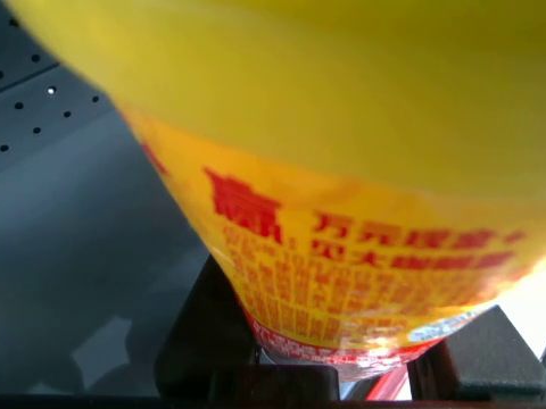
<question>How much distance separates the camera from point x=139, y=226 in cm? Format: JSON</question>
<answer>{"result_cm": 26.2}</answer>
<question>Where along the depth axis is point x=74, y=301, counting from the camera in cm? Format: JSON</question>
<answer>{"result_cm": 23.1}</answer>
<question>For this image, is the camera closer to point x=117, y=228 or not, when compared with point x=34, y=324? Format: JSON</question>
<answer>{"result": false}</answer>
